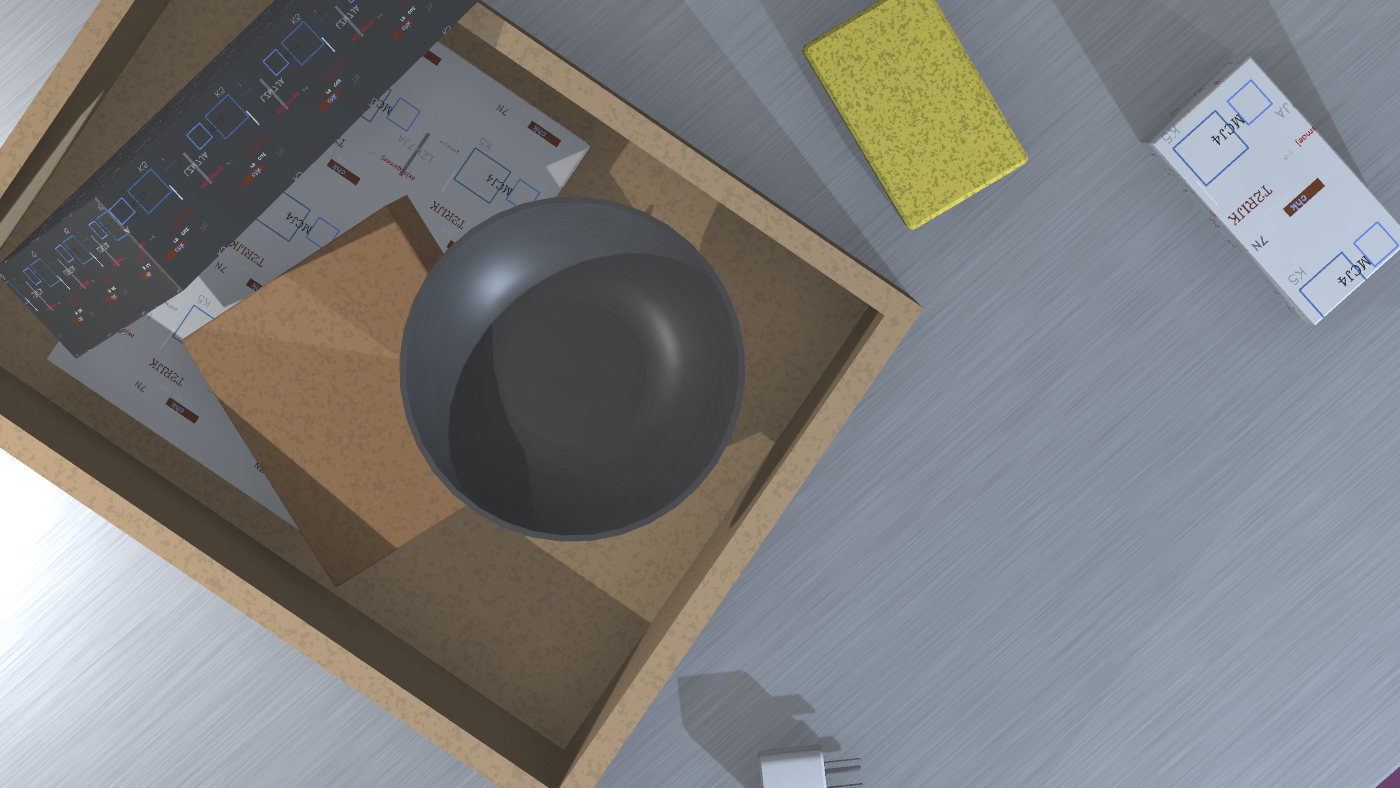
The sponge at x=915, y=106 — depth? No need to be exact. 275 centimeters from the camera.
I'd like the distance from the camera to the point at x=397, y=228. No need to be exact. Approximately 267 centimeters.
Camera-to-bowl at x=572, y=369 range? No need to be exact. Maybe 267 centimeters.
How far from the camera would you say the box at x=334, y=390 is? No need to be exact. About 271 centimeters from the camera.
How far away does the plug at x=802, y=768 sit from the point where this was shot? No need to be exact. About 277 centimeters from the camera.
